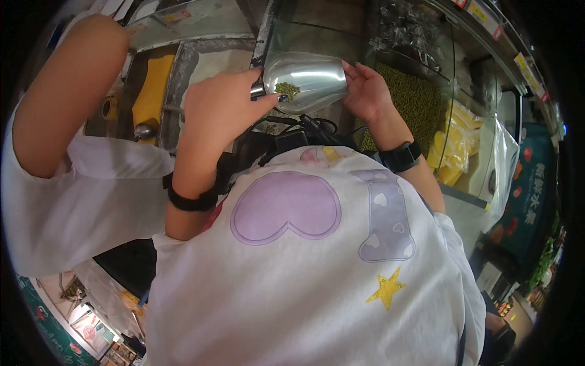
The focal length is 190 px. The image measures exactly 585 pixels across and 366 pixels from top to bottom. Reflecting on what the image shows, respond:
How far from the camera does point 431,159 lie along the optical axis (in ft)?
1.58

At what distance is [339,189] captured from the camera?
14.3cm

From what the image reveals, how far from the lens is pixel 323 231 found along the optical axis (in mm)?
131

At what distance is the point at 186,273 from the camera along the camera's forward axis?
0.12 metres

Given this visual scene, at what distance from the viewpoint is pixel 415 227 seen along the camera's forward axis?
120 millimetres

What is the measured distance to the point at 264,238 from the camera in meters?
0.13

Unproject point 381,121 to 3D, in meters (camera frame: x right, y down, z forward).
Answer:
(0.140, -0.091, 0.237)

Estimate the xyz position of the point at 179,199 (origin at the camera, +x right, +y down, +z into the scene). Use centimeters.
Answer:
(-13.5, 2.0, 21.3)

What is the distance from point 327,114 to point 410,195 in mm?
533

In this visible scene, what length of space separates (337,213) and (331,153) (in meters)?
0.12

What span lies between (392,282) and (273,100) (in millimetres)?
223

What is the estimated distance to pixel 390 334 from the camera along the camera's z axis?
0.09 meters

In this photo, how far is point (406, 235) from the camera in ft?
0.38

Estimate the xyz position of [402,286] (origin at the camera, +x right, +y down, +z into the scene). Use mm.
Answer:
(91, 79, 108)

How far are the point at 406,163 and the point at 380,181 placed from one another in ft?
0.40

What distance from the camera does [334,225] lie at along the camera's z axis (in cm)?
13.2
